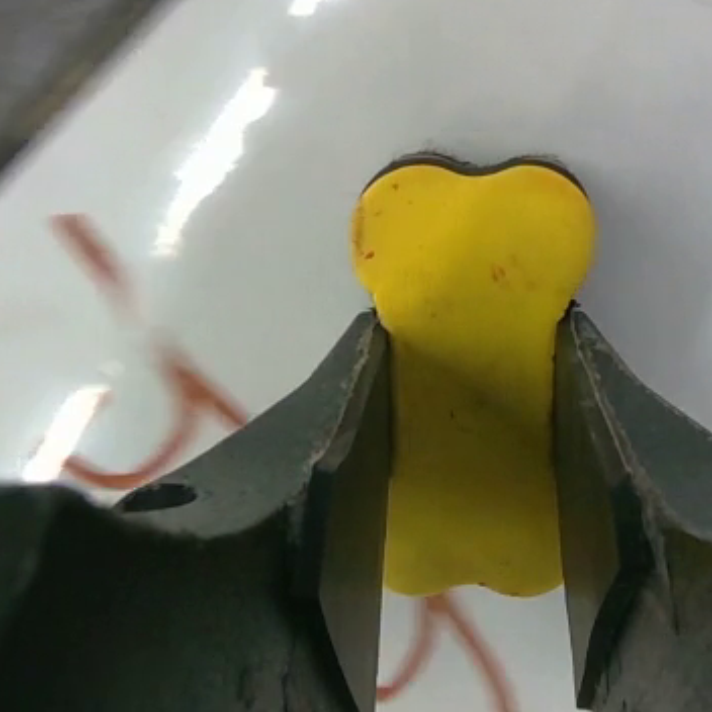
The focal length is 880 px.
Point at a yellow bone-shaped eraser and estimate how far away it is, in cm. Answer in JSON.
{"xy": [474, 237], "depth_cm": 13.3}
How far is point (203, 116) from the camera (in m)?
0.14
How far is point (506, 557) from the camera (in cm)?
14.0
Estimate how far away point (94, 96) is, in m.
0.14
